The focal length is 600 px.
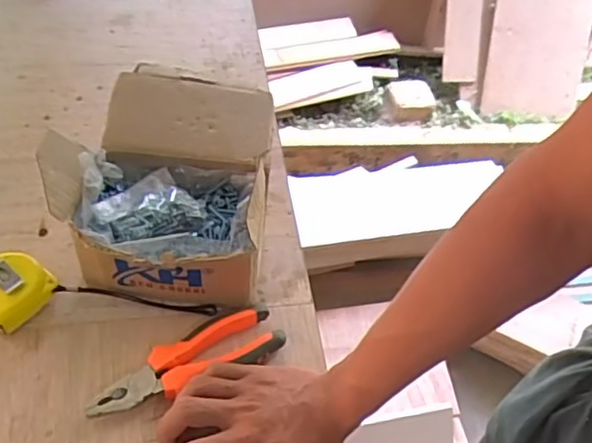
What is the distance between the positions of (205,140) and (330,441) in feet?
1.007

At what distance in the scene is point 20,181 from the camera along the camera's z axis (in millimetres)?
682

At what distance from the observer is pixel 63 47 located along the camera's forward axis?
34.52 inches

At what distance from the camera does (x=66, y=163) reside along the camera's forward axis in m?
0.546

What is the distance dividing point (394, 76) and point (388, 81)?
0.054 m

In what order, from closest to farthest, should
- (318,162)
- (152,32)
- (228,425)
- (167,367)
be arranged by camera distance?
1. (228,425)
2. (167,367)
3. (152,32)
4. (318,162)

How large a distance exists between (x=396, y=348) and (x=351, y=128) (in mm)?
2336

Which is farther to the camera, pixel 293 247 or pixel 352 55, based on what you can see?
pixel 352 55

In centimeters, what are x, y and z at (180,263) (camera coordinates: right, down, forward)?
(-9.9, 3.6, 51.6)

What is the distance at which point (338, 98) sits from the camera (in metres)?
2.791

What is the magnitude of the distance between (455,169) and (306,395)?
4.285 feet

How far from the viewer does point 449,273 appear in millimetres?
387

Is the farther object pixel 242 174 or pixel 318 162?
pixel 318 162

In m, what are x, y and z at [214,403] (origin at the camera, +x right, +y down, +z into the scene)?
(-0.065, 0.144, 0.476)

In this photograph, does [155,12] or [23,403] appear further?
[155,12]

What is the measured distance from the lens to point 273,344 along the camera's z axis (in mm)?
549

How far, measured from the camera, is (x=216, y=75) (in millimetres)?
845

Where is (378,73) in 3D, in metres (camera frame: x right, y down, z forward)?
(0.388, -0.692, 2.825)

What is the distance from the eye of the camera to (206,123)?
60.8cm

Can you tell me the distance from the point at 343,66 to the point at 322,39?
0.576ft

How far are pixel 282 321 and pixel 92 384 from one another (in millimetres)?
181

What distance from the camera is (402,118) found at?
8.930ft

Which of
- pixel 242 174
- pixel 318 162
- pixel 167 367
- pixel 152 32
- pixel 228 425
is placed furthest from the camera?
pixel 318 162
